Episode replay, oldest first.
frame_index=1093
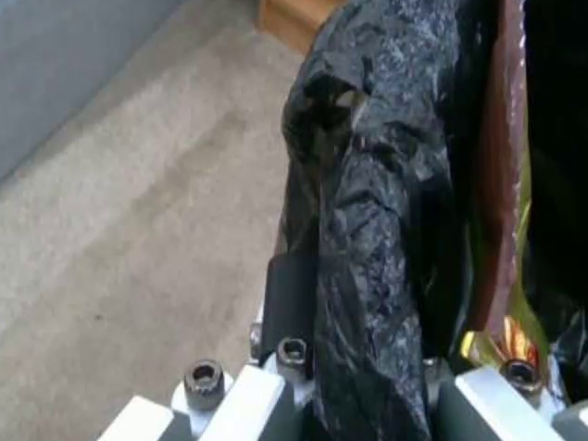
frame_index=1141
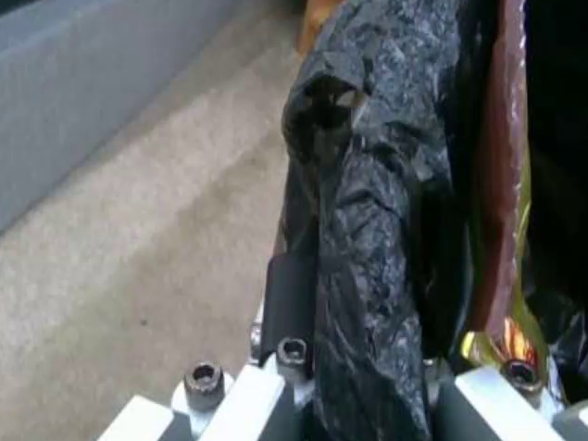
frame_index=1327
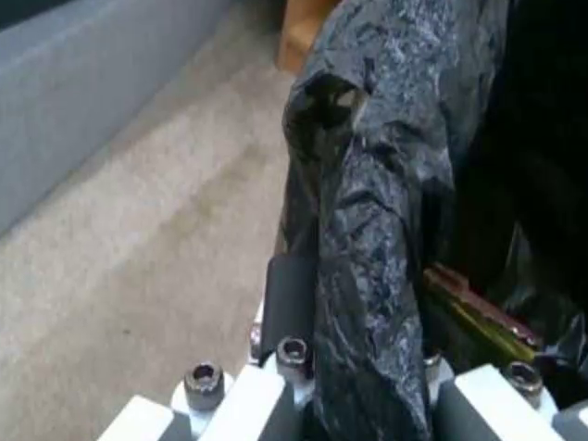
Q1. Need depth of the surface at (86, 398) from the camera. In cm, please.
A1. approximately 50.0 cm

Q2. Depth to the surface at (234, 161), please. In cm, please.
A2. approximately 77.2 cm

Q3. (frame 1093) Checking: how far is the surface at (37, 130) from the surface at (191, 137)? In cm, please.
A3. approximately 21.1 cm

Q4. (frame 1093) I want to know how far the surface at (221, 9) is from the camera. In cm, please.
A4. approximately 91.5 cm

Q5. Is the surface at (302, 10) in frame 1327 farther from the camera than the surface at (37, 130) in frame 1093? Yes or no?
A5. yes

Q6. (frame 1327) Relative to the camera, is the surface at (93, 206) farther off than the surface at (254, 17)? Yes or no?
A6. no

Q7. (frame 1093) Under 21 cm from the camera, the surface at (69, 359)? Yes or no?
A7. no

